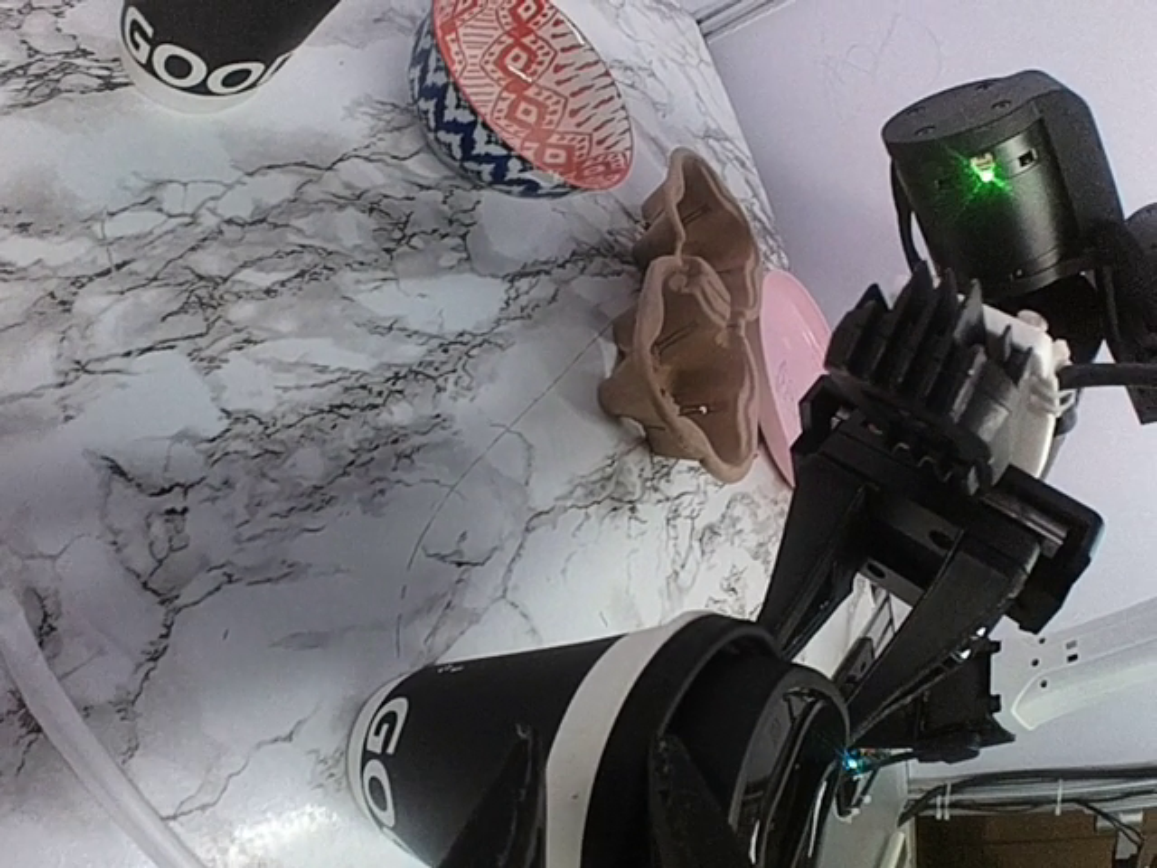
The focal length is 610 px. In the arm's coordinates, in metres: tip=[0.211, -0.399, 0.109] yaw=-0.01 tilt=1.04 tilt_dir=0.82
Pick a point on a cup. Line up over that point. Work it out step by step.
Cup: at (199, 55)
Spot straight below the gripper: (594, 763)
Offset right in the image ≈ -0.083 m
Offset up in the image ≈ 0.178 m
Image right, in the arm's axes = (cos(yaw), sin(yaw)) = (cos(-0.01), sin(-0.01)) = (1.000, -0.010)
Image up, in the arm's axes = (-sin(yaw), cos(yaw)) = (0.010, 1.000)
Move = offset right × image right + offset up × image up = -0.083 × (1.000, -0.010) + 0.178 × (0.010, 1.000) = (-0.081, 0.179) m
New position = tip + move = (0.211, -0.399) + (-0.081, 0.179) = (0.130, -0.220) m
Distance to move = √((-0.081)² + 0.179²) = 0.196 m
Already lined up (within 0.02 m)? 0.196 ≥ 0.02, so no
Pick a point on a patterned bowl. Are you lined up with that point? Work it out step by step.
Patterned bowl: at (519, 103)
Spot straight below the gripper: (594, 763)
Offset right in the image ≈ 0.063 m (measured parallel to the ground, though from here the point appears left of the landing spot)
Offset up in the image ≈ 0.263 m
Image right, in the arm's axes = (cos(yaw), sin(yaw)) = (cos(-0.01), sin(-0.01)) = (1.000, -0.010)
Image up, in the arm's axes = (-sin(yaw), cos(yaw)) = (0.010, 1.000)
Move = offset right × image right + offset up × image up = 0.063 × (1.000, -0.010) + 0.263 × (0.010, 1.000) = (0.066, 0.262) m
New position = tip + move = (0.211, -0.399) + (0.066, 0.262) = (0.277, -0.137) m
Distance to move = √(0.066² + 0.262²) = 0.270 m
Lined up (within 0.02 m)? 0.270 ≥ 0.02, so no
